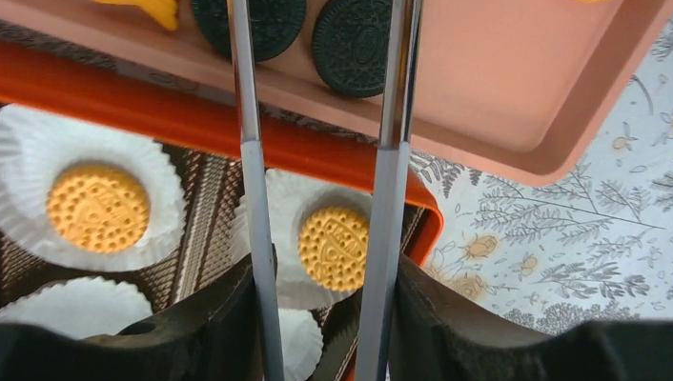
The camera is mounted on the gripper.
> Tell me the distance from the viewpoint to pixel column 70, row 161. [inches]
7.9in
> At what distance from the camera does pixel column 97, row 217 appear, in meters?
0.206m
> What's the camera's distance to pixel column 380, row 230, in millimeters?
100mm
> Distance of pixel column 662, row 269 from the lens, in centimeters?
32.4cm
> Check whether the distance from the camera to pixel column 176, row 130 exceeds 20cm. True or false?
False
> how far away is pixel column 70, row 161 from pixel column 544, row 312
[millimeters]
339mm
